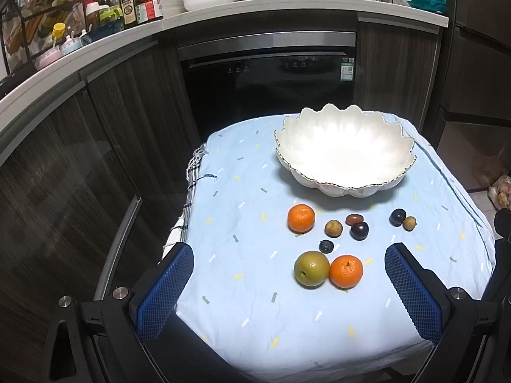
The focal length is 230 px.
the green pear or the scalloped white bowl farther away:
The scalloped white bowl.
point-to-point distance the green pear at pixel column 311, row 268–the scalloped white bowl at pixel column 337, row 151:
12in.
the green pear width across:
2in.
